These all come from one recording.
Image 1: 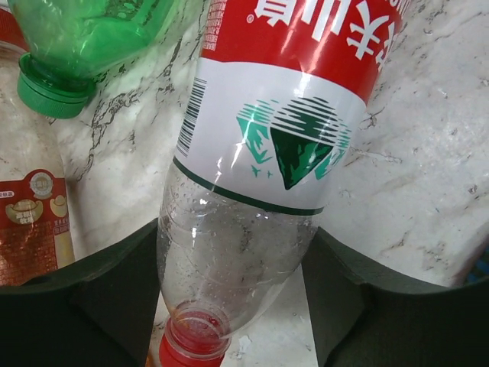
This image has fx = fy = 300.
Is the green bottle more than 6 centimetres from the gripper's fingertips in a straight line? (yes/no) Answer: Yes.
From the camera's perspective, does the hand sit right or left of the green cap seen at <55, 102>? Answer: Right.
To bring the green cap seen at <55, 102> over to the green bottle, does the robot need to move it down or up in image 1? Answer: Up.
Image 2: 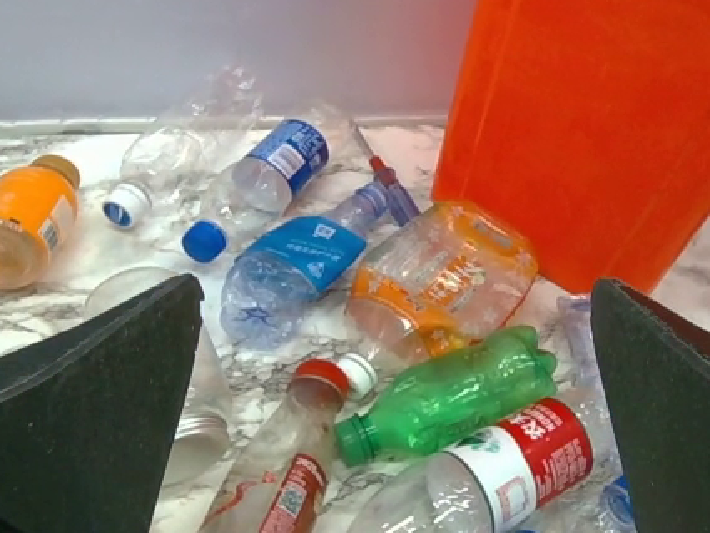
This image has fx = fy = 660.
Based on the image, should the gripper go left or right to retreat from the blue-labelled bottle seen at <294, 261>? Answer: Right.
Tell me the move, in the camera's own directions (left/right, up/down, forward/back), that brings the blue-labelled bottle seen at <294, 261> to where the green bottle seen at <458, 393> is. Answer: 12.2 centimetres right; 8.4 centimetres down; 5.9 centimetres back.
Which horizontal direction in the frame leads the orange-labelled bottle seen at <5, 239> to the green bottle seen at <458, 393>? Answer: Right.
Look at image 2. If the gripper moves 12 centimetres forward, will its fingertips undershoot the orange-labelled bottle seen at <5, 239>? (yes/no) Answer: Yes.
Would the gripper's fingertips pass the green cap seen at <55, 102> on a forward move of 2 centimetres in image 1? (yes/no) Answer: No.
